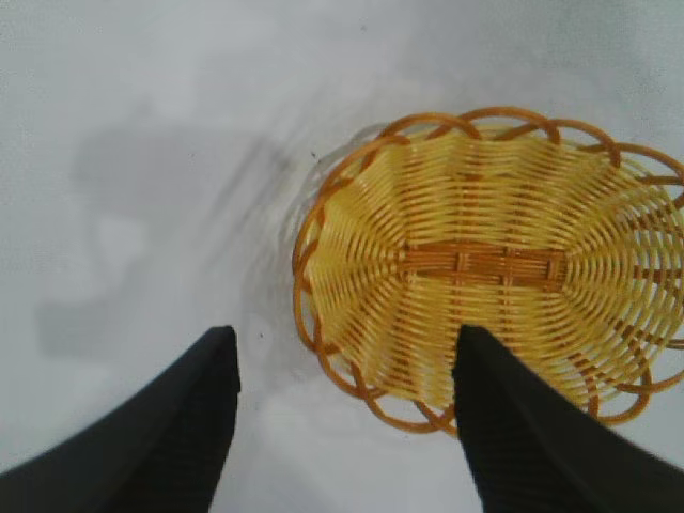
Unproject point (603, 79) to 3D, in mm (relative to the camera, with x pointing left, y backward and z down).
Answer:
(-120, -263, -77)

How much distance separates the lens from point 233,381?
11.7cm

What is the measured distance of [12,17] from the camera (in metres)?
0.23

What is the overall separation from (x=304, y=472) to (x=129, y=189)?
0.15m

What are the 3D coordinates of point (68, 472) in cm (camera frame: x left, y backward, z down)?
(3.5, -6.9, 2.8)

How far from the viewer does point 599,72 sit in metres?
0.26

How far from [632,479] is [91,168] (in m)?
0.23

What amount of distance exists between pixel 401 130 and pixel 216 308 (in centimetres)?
11.6

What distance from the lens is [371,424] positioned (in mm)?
267

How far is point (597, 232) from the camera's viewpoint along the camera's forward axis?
245 millimetres

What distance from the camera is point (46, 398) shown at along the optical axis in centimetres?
24.5

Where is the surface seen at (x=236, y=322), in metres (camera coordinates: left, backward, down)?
(0.051, -0.252, 0.036)

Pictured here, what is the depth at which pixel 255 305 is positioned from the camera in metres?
0.25

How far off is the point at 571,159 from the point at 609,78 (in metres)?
0.06

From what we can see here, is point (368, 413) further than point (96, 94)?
Yes

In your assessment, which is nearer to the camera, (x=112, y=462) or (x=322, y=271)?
(x=112, y=462)

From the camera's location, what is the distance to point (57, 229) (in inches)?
9.35

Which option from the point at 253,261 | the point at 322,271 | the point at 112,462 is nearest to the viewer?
the point at 112,462

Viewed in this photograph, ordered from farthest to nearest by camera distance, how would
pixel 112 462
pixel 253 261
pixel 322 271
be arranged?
pixel 253 261 → pixel 322 271 → pixel 112 462

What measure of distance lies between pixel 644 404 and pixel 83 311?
0.876ft

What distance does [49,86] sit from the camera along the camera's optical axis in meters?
0.23

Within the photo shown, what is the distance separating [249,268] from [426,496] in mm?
143
